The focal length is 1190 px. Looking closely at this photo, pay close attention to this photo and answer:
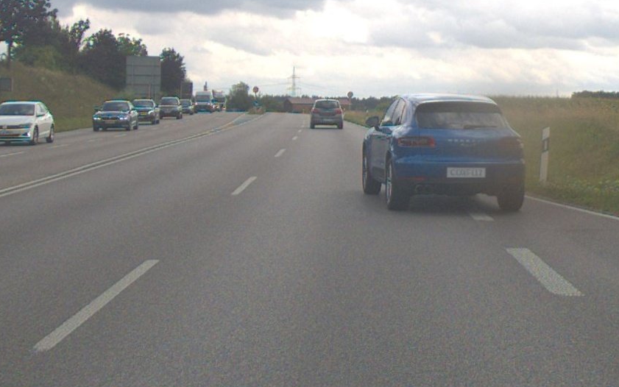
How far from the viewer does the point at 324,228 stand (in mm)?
14144

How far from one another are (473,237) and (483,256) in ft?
4.98

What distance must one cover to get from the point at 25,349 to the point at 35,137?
113ft

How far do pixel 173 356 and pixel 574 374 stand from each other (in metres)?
2.34

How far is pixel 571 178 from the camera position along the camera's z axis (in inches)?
958

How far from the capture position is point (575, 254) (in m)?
11.8

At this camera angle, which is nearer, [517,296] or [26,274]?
[517,296]

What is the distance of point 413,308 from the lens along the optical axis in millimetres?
8851

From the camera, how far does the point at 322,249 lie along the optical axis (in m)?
12.2

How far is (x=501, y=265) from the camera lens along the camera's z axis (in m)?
11.0

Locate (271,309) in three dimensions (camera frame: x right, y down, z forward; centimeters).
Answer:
(-28, 80, 880)

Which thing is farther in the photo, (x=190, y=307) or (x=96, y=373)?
(x=190, y=307)

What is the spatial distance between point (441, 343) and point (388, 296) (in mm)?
1767

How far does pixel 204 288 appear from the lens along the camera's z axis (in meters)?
9.79

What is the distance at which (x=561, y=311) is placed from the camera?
8.63m

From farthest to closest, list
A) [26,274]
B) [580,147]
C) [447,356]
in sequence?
1. [580,147]
2. [26,274]
3. [447,356]

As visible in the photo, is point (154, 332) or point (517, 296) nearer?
point (154, 332)

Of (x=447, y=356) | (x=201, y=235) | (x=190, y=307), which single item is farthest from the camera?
(x=201, y=235)

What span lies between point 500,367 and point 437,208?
395 inches

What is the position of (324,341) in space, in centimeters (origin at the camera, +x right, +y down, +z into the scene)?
(10, 89, 763)

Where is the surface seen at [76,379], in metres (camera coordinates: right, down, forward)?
(-1.27, 0.97, 6.74)

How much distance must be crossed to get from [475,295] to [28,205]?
32.1 ft

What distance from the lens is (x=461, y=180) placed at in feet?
50.8
